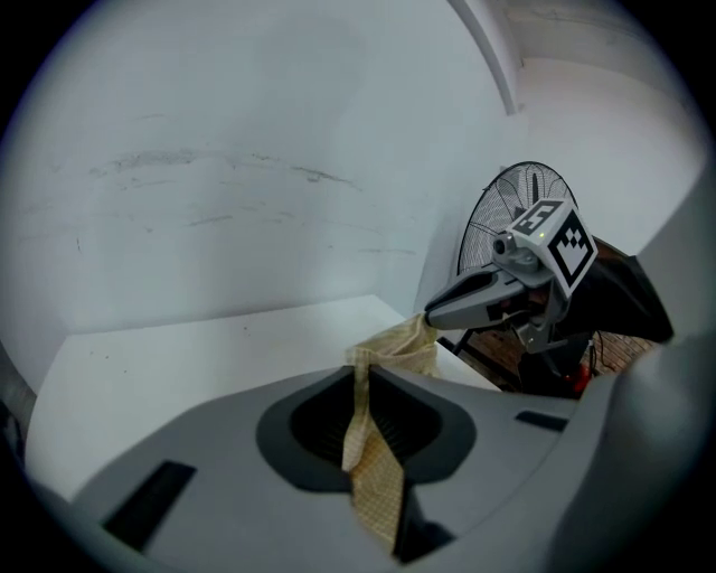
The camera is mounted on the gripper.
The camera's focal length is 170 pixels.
If I'm looking through this camera, how far away is point (x=418, y=147) (cm)? Roughly is fine. Use a full sentence.
From the lens, point (x=418, y=147) is about 40 cm away.
I need to know if point (x=336, y=216) is closer than 20 cm to the camera.
No.
Let me check the distance from point (x=383, y=280) to point (x=300, y=304). In cm, please. Roughly is fine. Use a full sentence.
The actual distance between point (x=383, y=280) and point (x=300, y=304) is close to 28 cm.
Is point (x=434, y=210) less than 100 cm out from the lens?
Yes.
Compute the depth of point (x=349, y=184) in camera coordinates. In cm, please. Roughly is fine. Use a full sentence.
From the lens, point (x=349, y=184) is about 34 cm away.
